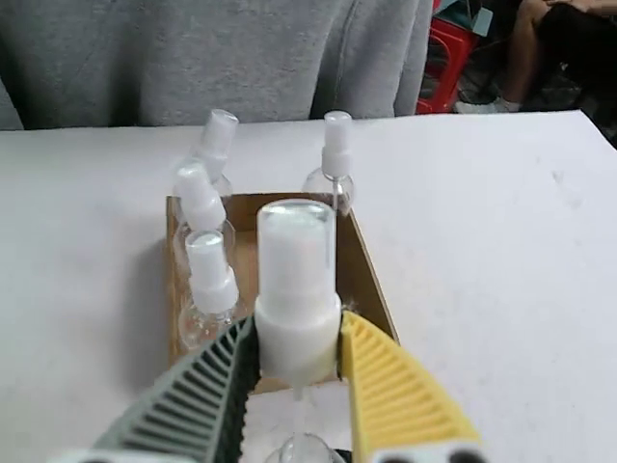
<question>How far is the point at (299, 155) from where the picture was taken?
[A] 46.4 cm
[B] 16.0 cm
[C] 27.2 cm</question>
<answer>[A]</answer>
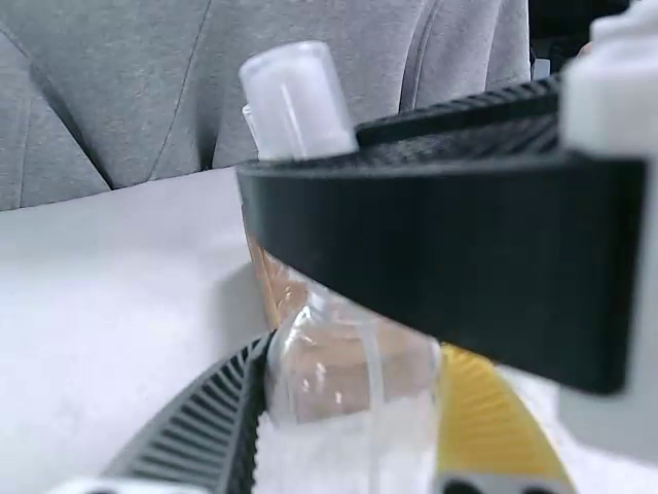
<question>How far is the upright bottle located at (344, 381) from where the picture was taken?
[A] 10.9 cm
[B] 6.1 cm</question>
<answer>[A]</answer>
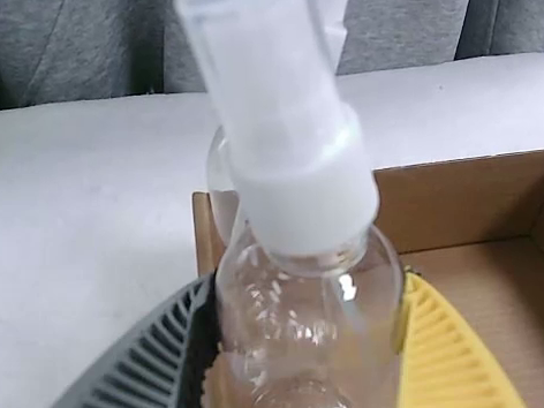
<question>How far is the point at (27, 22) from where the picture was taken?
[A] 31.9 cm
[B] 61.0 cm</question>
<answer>[A]</answer>
